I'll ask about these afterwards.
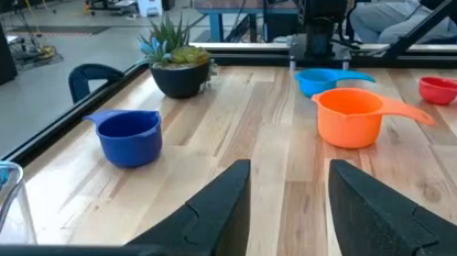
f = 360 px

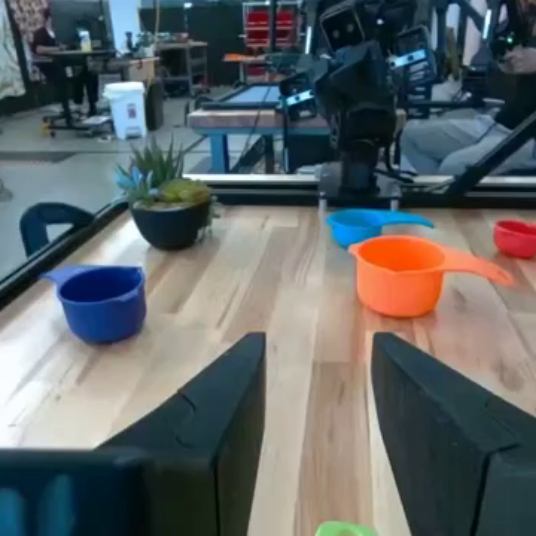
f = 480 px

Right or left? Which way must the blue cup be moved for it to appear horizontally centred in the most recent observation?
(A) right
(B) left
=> A
